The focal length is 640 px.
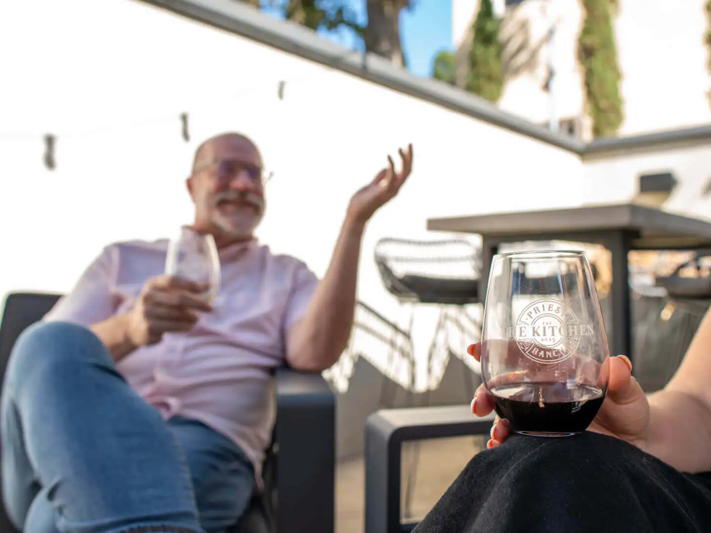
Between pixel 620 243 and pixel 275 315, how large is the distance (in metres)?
1.02

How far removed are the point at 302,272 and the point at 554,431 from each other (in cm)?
129

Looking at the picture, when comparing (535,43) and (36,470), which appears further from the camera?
(535,43)

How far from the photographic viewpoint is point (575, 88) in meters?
10.9

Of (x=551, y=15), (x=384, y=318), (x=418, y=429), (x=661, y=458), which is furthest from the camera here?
(x=551, y=15)

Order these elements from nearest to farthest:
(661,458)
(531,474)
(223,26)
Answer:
(531,474), (661,458), (223,26)

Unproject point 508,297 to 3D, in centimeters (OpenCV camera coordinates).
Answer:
(14, 3, 59)

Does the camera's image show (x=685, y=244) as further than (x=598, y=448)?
Yes

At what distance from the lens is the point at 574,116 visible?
10537mm

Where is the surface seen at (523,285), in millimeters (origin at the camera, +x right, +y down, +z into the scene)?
(154, 17, 579)

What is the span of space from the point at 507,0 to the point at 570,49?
7.20 ft

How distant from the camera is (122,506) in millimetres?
1025

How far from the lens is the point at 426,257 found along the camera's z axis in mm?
3835

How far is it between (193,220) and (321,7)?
32.9 feet

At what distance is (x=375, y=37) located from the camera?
9.70 m

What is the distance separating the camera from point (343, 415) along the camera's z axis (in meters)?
3.26

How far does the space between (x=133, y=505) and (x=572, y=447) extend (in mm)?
732

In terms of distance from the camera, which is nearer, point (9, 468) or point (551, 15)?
point (9, 468)

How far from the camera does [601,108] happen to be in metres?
9.68

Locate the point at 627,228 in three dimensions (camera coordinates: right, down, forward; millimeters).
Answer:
(802, -113, 1845)

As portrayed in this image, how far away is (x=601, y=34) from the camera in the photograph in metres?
10.1

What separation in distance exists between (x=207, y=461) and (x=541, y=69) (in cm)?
1189

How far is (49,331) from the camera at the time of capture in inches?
48.7
